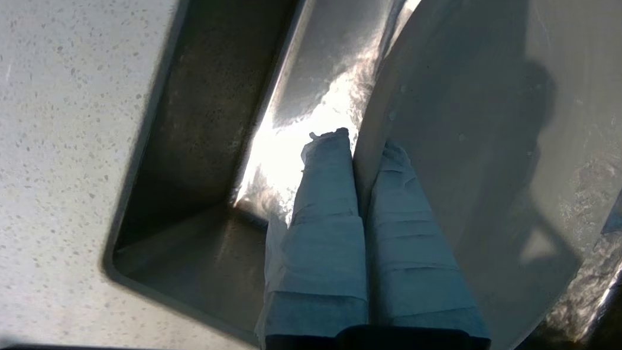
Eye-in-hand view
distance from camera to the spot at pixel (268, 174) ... 494 mm
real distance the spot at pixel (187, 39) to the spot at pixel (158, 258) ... 193 mm
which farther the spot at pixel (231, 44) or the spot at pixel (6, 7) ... the spot at pixel (231, 44)
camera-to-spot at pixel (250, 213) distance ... 502 mm
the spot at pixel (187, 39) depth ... 282 mm
